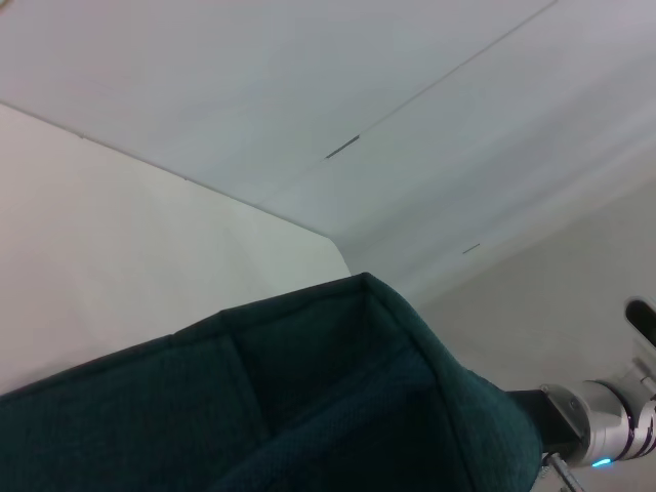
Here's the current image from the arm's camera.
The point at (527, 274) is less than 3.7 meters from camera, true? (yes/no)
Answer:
yes
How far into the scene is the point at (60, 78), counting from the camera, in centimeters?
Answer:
Somewhere near 42.3 centimeters.
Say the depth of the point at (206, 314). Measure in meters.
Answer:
Estimated at 0.509 meters.
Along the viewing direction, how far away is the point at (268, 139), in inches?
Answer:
I'd estimate 23.7 inches.
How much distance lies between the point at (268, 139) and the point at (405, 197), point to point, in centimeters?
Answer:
I'd say 34.5 centimeters.
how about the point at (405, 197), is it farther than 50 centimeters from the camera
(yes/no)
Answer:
yes
